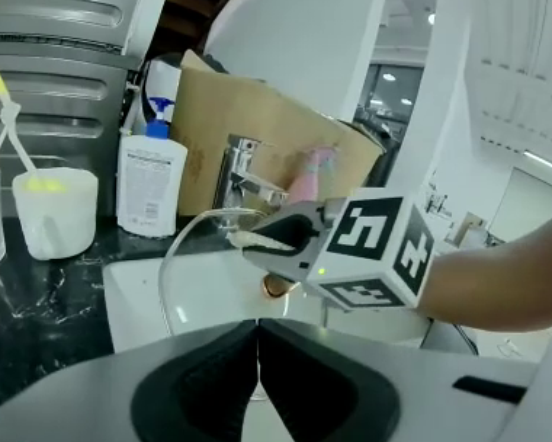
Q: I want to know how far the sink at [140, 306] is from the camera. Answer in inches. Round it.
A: 10 inches.
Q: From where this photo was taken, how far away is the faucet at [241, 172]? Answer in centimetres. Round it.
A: 37 centimetres.
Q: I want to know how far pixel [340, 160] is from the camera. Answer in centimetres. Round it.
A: 60 centimetres.
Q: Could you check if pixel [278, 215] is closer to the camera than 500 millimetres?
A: Yes.
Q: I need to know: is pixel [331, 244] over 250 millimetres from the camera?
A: No.
